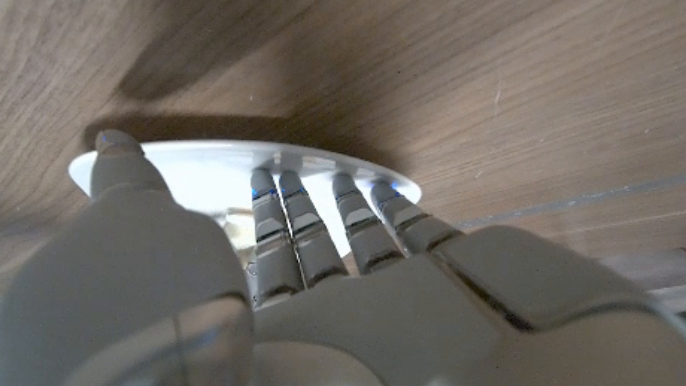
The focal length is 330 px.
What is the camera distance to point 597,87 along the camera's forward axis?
6.88 inches

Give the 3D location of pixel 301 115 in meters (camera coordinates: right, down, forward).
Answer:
(-0.022, -0.036, 0.168)

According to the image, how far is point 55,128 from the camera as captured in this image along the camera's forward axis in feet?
0.509

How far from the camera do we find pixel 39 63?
0.119 metres

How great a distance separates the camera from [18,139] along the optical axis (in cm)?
15.9

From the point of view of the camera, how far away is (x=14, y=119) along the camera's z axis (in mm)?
145

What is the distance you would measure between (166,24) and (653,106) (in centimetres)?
23.1

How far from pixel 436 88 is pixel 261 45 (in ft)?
0.269

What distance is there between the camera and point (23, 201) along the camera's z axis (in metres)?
0.227

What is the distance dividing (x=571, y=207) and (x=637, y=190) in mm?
41

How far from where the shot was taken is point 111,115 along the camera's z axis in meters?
0.151

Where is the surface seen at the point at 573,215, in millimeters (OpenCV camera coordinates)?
(199, 18, 334)

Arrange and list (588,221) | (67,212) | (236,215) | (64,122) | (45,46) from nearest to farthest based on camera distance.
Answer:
1. (45,46)
2. (64,122)
3. (236,215)
4. (67,212)
5. (588,221)

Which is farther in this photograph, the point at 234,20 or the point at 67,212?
the point at 67,212

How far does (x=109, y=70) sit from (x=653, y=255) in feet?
1.987

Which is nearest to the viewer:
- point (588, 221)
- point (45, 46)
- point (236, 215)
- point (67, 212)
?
point (45, 46)

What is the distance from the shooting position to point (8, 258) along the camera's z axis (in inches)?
14.36

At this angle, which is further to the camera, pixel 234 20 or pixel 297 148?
pixel 297 148

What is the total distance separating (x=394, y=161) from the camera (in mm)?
220

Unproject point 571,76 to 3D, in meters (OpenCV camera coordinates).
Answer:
(0.098, -0.047, 0.166)

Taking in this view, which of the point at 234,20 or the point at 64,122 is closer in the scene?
the point at 234,20

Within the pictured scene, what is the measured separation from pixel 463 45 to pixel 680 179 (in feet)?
0.774

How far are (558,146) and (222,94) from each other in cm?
19.6
